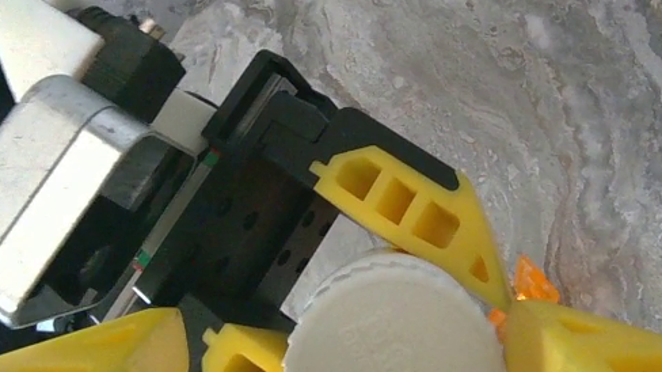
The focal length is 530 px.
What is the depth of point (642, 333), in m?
0.076
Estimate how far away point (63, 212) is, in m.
0.090
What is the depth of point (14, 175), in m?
0.092
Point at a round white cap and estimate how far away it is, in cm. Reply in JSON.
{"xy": [394, 361], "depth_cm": 9.3}
